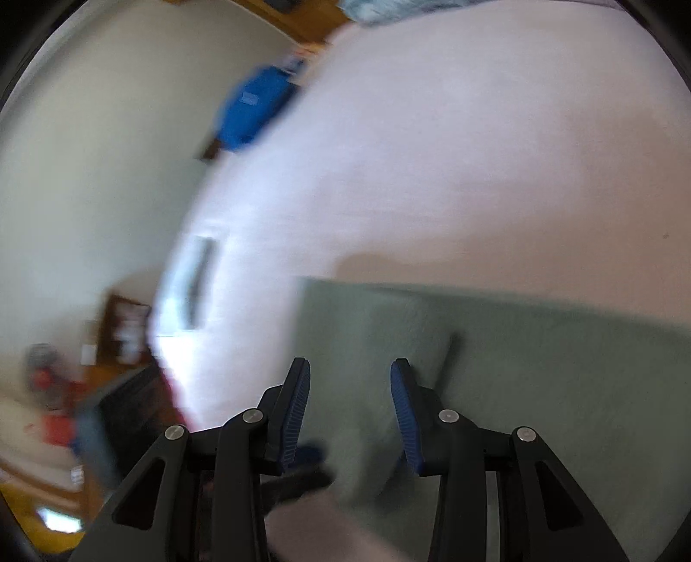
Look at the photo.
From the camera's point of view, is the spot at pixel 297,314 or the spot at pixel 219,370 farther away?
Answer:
I think the spot at pixel 219,370.
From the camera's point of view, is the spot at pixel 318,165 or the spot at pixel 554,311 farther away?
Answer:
I think the spot at pixel 318,165.
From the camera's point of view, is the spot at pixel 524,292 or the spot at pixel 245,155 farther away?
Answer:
I think the spot at pixel 245,155.
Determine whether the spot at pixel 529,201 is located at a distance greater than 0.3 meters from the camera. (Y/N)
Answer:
N
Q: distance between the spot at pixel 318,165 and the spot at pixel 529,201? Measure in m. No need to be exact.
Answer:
Best guess: 0.26 meters.
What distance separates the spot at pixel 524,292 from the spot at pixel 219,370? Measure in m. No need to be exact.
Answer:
About 0.36 meters apart.
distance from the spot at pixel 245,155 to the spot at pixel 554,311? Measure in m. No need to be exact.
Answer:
Somewhere around 0.79 meters.
